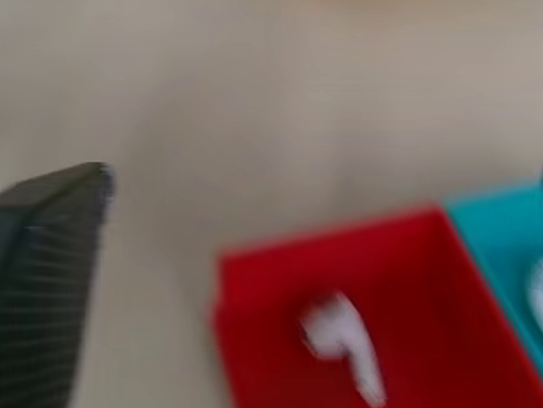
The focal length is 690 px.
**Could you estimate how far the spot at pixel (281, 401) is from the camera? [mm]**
219

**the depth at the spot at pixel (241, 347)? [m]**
0.230

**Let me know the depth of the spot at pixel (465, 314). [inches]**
8.6

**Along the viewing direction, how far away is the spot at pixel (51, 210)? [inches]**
3.1

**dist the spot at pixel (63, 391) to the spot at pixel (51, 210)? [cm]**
2.1

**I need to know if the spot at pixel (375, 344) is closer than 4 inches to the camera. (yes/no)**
no

